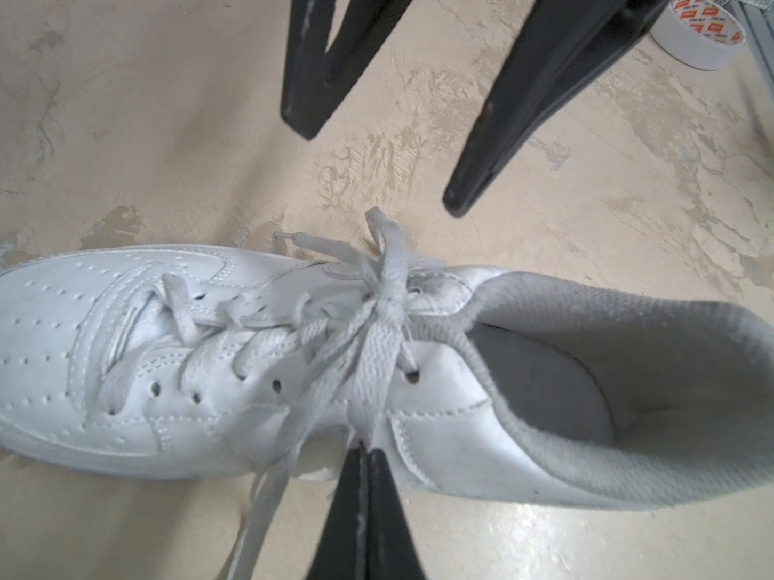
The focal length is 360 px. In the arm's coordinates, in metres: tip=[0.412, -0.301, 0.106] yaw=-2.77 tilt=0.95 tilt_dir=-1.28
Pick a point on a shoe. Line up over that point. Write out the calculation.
Shoe: at (151, 362)
Where the gripper would land: (344, 470)
Error right in the image: about -0.064 m
Error up in the image: about 0.028 m
Image right, in the arm's axes = (cos(yaw), sin(yaw)) = (cos(-2.77), sin(-2.77)) = (-0.932, -0.363)
Image up, in the arm's axes = (-sin(yaw), cos(yaw)) = (0.363, -0.932)
Move = error right * image right + error up * image up = -0.064 * (-0.932, -0.363) + 0.028 * (0.363, -0.932) = (0.070, -0.003) m
Goal = tip + move = (0.412, -0.301) + (0.070, -0.003) = (0.482, -0.304) m
Distance to move = sqrt(0.070^2 + (-0.003)^2) = 0.070 m
Already lined up (within 0.02 m)? 0.070 >= 0.02, so no
